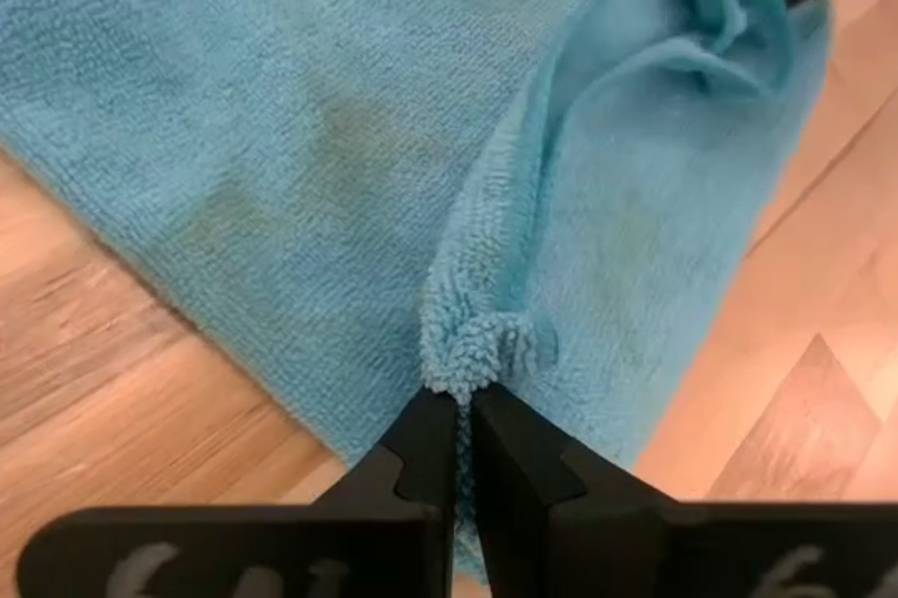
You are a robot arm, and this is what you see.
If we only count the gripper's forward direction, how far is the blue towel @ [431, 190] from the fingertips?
roughly 5.7 cm

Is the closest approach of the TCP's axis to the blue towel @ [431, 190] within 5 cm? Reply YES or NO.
YES

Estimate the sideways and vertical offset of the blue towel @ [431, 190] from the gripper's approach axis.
0.3 cm to the left, 3.4 cm up

